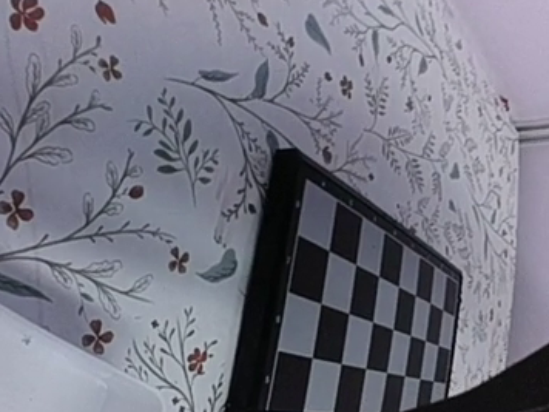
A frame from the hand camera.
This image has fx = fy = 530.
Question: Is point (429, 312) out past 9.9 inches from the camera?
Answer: yes

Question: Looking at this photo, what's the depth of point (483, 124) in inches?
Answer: around 24.9 inches

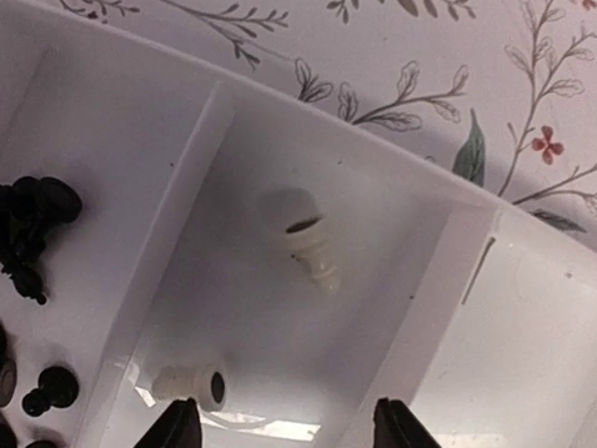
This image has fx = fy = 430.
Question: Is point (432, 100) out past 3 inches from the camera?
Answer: yes

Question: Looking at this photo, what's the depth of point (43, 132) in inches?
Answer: around 5.1 inches

